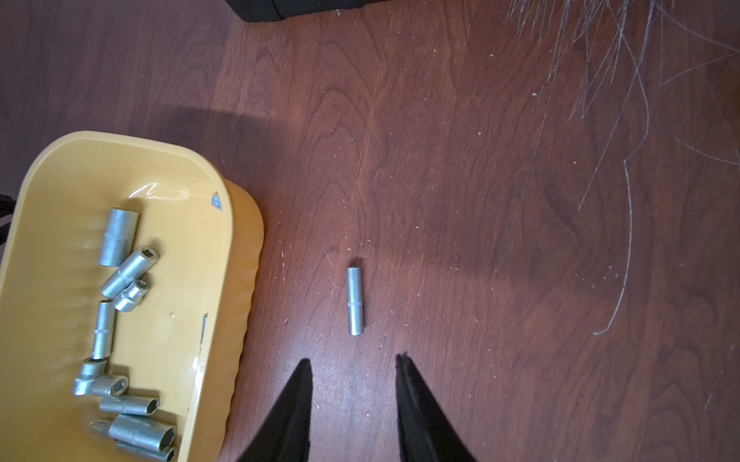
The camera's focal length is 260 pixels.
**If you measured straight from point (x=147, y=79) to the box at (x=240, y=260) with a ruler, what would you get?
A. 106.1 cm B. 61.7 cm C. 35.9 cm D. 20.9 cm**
D.

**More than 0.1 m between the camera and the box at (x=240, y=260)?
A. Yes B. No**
A.

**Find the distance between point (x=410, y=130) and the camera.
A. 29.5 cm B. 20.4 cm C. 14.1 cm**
B.

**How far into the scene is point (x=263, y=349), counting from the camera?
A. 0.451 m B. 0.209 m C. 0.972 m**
B.

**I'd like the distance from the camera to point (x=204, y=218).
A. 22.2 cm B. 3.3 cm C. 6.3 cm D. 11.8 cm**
A.

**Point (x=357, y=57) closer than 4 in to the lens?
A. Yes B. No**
B.

